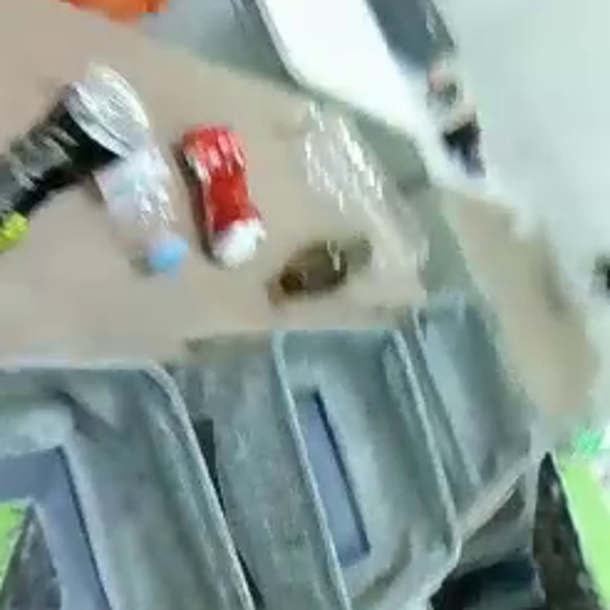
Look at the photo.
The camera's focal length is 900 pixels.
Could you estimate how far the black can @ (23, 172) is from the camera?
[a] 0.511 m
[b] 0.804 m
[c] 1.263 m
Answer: a
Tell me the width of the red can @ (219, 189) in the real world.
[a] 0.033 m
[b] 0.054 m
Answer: b
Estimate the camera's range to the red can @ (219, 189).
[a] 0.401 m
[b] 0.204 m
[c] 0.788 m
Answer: c
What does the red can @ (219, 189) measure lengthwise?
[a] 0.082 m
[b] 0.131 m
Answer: b
